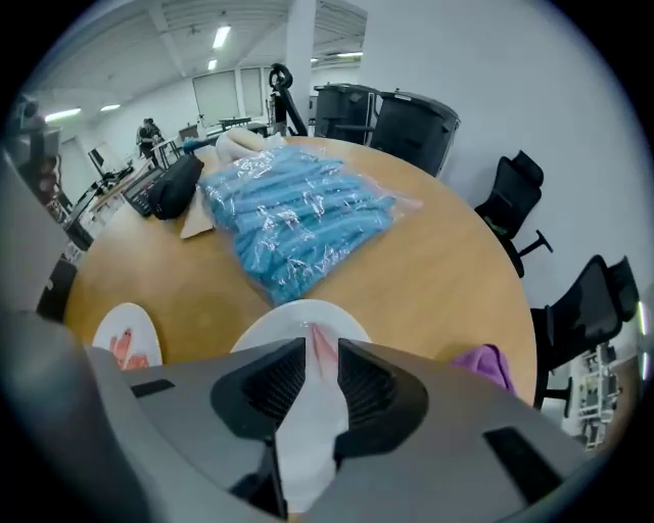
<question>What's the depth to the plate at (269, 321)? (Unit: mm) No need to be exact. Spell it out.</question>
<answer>One hundred fifteen millimetres.</answer>
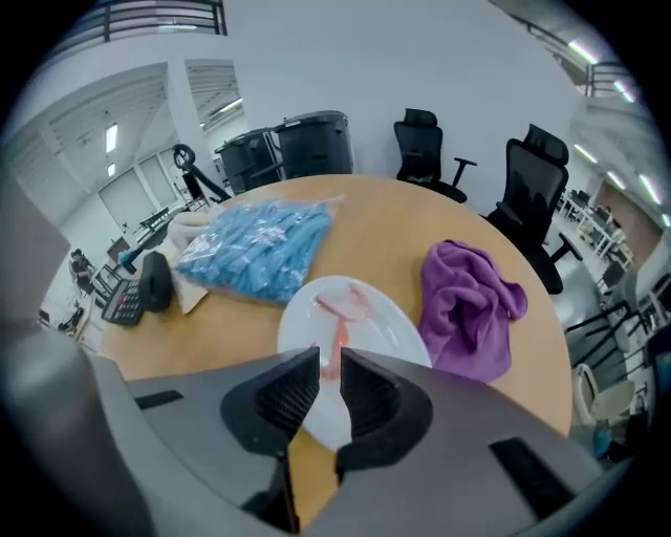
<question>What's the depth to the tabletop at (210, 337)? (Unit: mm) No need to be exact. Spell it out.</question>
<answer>One hundred fifty-nine millimetres.</answer>
